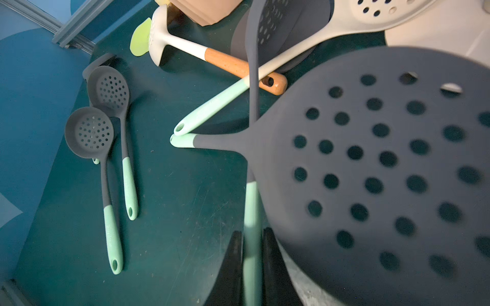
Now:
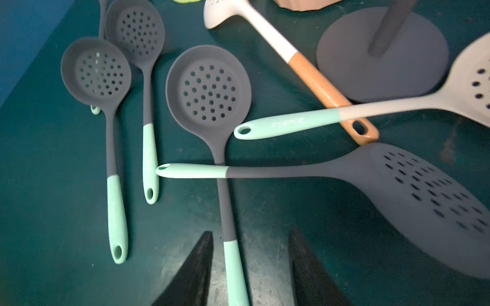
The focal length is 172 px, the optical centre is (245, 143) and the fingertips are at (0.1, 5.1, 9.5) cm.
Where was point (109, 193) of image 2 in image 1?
[105, 220]
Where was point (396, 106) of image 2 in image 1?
[294, 51]
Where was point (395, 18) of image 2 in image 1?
out of view
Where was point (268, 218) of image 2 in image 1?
[212, 203]
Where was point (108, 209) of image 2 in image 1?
[106, 233]
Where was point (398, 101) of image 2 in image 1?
[295, 46]
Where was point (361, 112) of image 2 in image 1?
[267, 69]
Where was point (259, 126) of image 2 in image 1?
[189, 119]
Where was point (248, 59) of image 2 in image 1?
[199, 76]
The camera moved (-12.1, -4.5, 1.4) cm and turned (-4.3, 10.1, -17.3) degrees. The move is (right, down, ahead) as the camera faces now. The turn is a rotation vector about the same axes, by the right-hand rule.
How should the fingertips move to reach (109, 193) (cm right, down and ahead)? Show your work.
In image 1: (105, 220)
Lens distortion: small
Corrected for the turn = (105, 220) rotated by (4.3, -10.1, 17.3) degrees = (31, 161)
Disparity in x = 31 - 109 = -78 px
Pixels from centre = 31 - 245 = -214 px
Depth = (focal length * move right - pixels from centre * move ahead) / disparity = (172 * (-12.1) - (-214) * 1.4) / (-78) = (-2081.2 - (-299.6)) / (-78) = -1781.6 / (-78) = 22.8 cm
Right of the camera ~ -18.1 cm
Down from the camera ~ 6.3 cm
Offset = (right, down, depth) - fingertips = (-18.1, 6.3, 22.8) - (0.1, 5.1, 9.5) = (-18.2, 1.2, 13.3) cm
Would the fingertips close on that exact spot? no
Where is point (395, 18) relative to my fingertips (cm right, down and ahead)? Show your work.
In image 1: out of view, so can't triangulate
Estimated depth ~ 17.7 cm
Right of the camera ~ 15.5 cm
Down from the camera ~ -12.0 cm
Offset = (right, down, depth) - fingertips = (15.5, -12.0, 17.7) - (0.1, 5.1, 9.5) = (15.4, -17.1, 8.2) cm
Would the fingertips close on that exact spot? no
